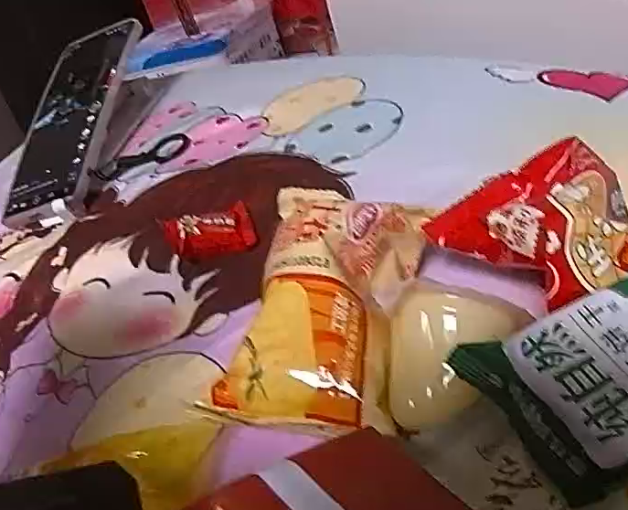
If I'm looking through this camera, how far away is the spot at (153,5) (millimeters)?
504 millimeters
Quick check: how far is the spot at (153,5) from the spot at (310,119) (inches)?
11.9 inches
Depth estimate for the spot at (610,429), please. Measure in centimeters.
10.1 centimeters
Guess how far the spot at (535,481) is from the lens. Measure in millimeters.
121 millimeters
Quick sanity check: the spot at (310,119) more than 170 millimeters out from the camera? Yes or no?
Yes
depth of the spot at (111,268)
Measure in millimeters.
261 millimeters
